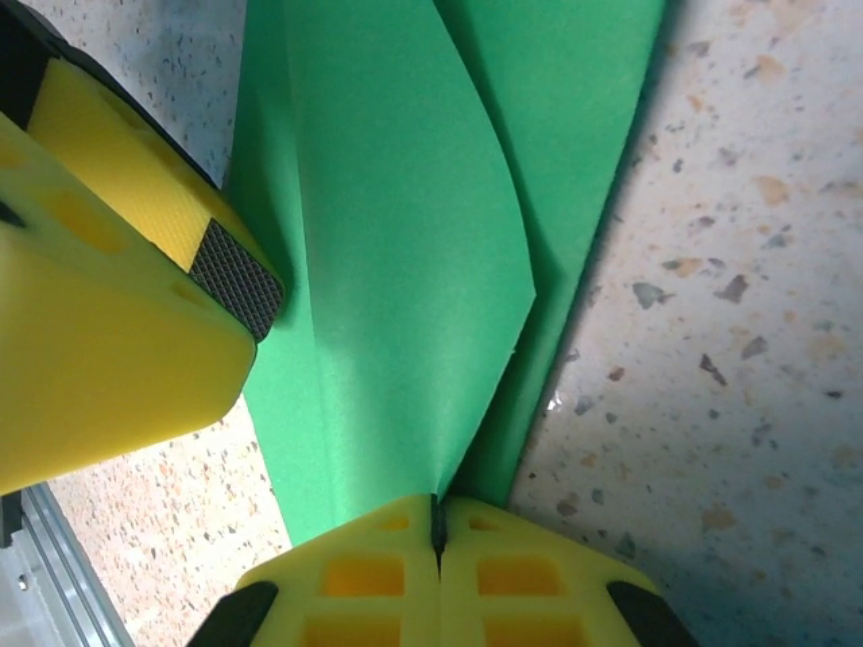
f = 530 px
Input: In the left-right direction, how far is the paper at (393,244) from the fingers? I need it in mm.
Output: left 8
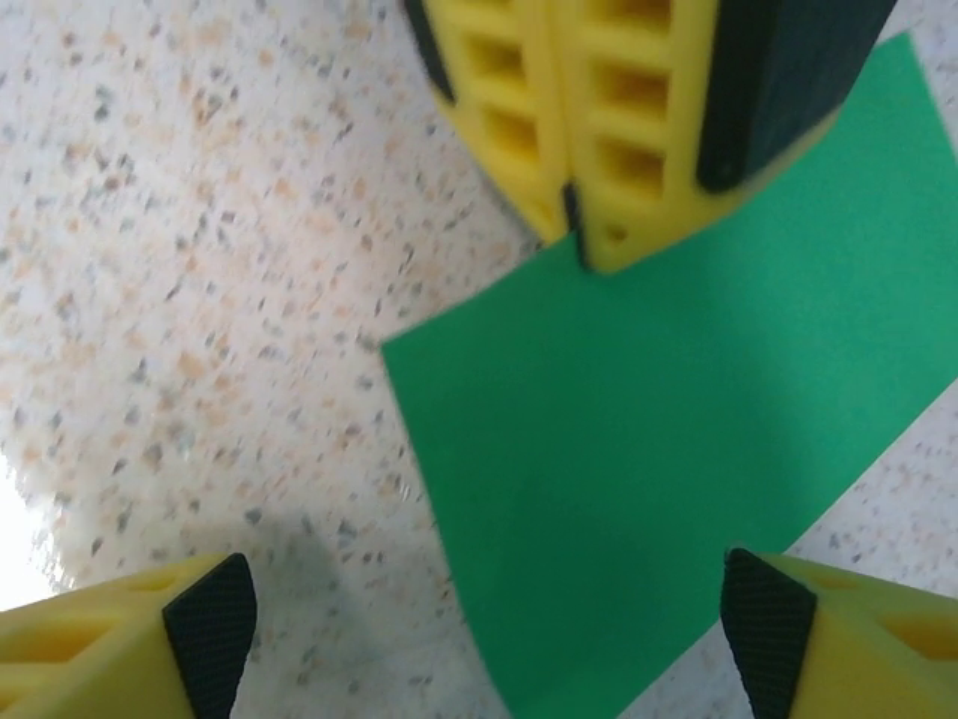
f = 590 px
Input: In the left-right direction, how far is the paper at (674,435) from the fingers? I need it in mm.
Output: right 44
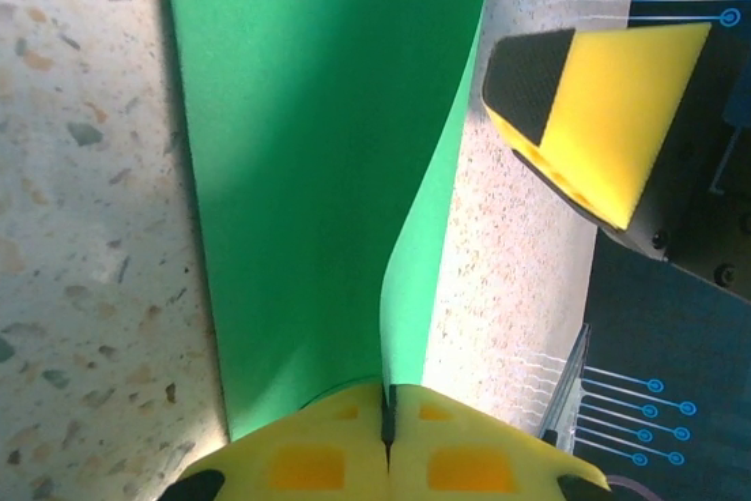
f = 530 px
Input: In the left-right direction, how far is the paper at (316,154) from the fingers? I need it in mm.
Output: left 15
